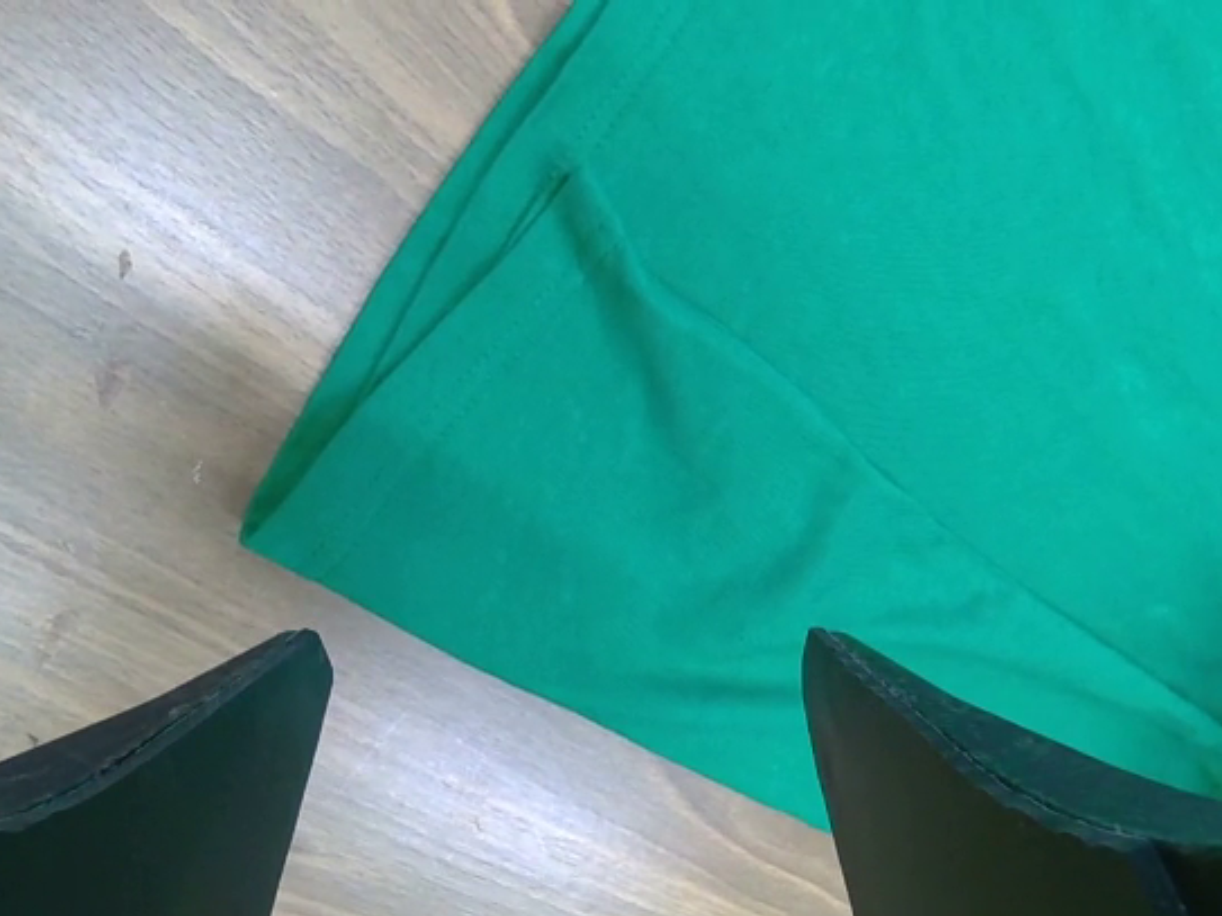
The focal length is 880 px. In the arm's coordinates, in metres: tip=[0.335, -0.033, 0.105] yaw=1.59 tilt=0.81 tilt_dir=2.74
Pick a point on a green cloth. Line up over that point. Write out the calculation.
Green cloth: pixel (878, 320)
Where the gripper would land: (438, 560)
Gap right in the picture: about 0.138 m
Gap up in the picture: about 0.065 m
Picture right, in the arm's axes = (cos(yaw), sin(yaw)) = (cos(1.59), sin(1.59)) = (-0.019, 1.000)
Picture up, in the arm's axes = (-sin(yaw), cos(yaw)) = (-1.000, -0.019)
Move = gap right * picture right + gap up * picture up = 0.138 * (-0.019, 1.000) + 0.065 * (-1.000, -0.019) = (-0.068, 0.137) m
New position = tip + move = (0.335, -0.033) + (-0.068, 0.137) = (0.267, 0.104) m
Distance to move = sqrt((-0.068)^2 + 0.137^2) = 0.153 m
Lined up to begin with (within 0.02 m)? 0.153 >= 0.02, so no
